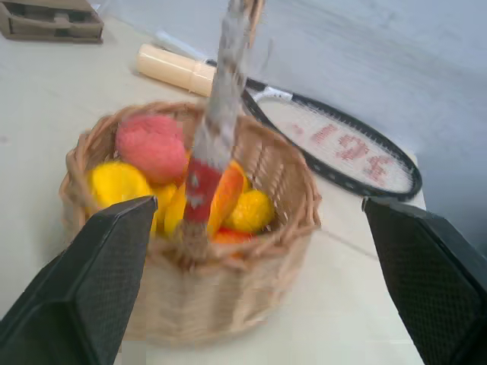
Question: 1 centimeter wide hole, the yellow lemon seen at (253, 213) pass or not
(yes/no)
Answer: no

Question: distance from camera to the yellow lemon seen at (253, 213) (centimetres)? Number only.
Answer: 27.9

